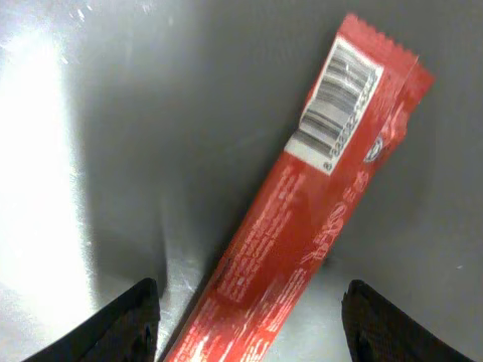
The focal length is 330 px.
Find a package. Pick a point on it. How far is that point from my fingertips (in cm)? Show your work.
Where the fingertips would meet: pixel (245, 297), depth ≈ 9.5 cm
Package: pixel (374, 81), depth ≈ 8.9 cm
Ahead = object depth - fingertip depth = 8.9 - 9.5 = -0.6 cm
Right of the fingertips ≈ 3.5 cm
Down from the fingertips ≈ -6.1 cm
Total distance = sqrt(ahead^2 + right^2 + down^2) = sqrt((-0.6)^2 + 3.5^2 + (-6.1)^2) = 7.1 cm
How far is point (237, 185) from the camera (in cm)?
9.6
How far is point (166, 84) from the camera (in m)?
0.089
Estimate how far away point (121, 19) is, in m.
0.084
